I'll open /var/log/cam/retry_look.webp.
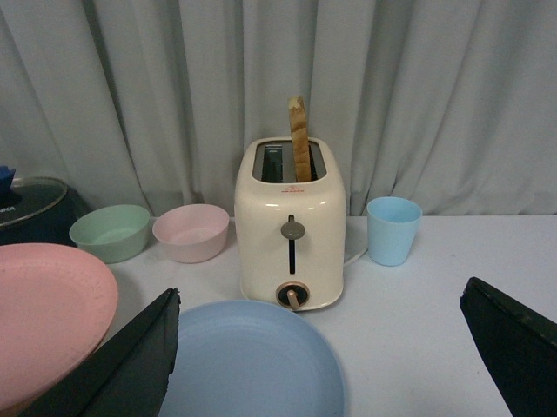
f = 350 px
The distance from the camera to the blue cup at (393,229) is 464 millimetres.
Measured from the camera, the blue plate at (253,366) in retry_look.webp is 363 millimetres away.
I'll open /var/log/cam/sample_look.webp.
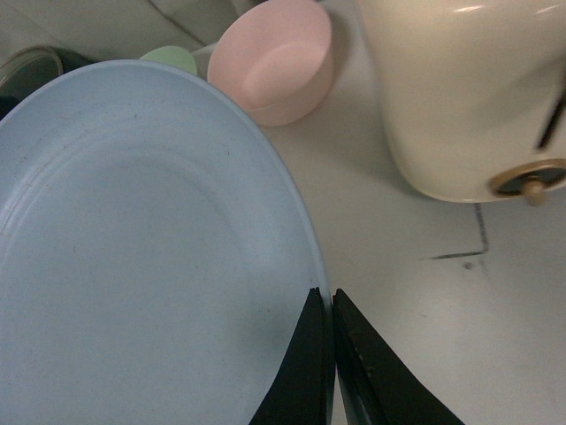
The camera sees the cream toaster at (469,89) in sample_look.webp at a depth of 128 millimetres.
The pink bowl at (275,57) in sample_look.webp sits 339 millimetres from the camera.
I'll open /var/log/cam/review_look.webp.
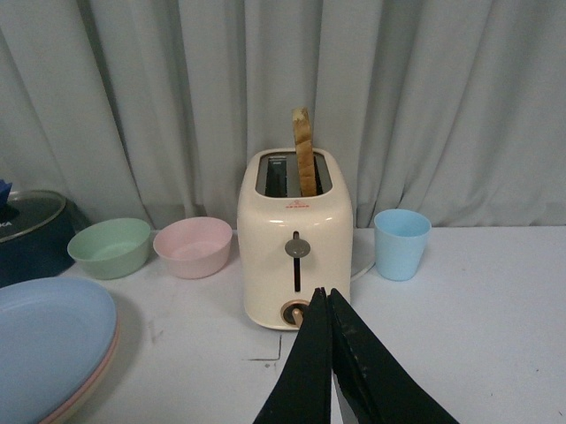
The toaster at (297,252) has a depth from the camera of 329 millimetres.
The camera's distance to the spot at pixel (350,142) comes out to 502 millimetres.
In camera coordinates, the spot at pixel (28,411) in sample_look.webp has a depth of 153 millimetres.
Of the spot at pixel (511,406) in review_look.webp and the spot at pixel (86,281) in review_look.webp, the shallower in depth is the spot at pixel (511,406) in review_look.webp.
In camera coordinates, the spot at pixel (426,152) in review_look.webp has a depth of 518 millimetres.
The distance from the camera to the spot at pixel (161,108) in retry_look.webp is 490 millimetres.
